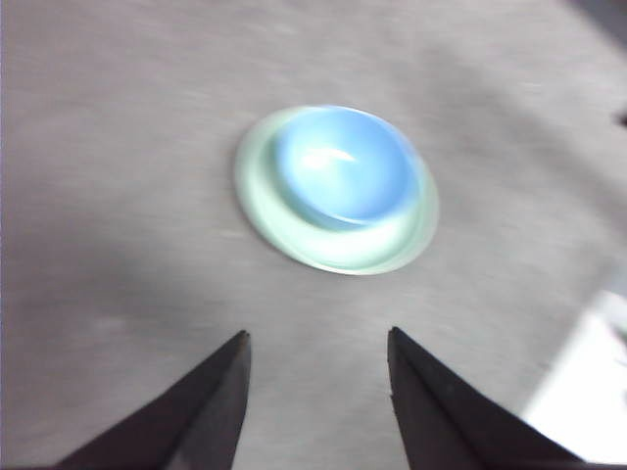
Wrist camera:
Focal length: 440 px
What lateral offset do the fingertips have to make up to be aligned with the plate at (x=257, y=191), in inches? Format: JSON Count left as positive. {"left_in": 2.5}
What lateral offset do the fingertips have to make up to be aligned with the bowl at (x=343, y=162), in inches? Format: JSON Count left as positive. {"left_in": -0.9}
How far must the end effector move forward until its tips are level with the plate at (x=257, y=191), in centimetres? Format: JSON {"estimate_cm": 31.2}
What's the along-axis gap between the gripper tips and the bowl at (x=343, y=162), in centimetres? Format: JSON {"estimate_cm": 37.8}
